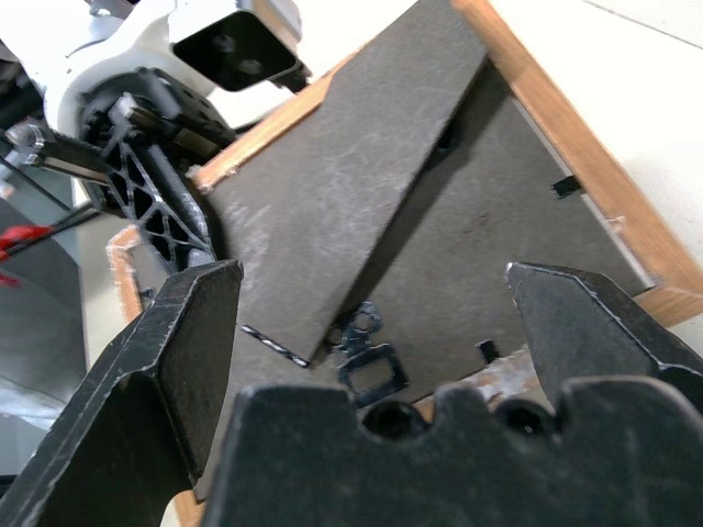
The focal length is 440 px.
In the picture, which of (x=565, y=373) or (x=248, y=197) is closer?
(x=565, y=373)

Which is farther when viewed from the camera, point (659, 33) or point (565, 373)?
point (659, 33)

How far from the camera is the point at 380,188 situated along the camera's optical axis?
0.424 ft

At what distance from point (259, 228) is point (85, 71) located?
0.10 m

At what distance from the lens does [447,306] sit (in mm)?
125

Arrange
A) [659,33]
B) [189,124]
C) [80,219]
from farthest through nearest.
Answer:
[80,219]
[659,33]
[189,124]

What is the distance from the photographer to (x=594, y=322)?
0.234 feet

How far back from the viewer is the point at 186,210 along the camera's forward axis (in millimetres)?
148

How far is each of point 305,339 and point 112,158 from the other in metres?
0.10

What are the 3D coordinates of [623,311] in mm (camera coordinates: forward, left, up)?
(69, -44, -8)

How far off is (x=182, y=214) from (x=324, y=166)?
0.05 m

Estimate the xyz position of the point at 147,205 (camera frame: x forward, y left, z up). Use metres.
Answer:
(0.157, 0.072, 0.021)

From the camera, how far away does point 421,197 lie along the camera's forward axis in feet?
0.43

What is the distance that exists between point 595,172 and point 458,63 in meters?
0.05

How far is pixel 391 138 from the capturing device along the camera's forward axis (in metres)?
0.13

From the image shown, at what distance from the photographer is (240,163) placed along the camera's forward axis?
0.15 metres

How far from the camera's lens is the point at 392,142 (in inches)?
5.10

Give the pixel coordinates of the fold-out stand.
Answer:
[342,187]
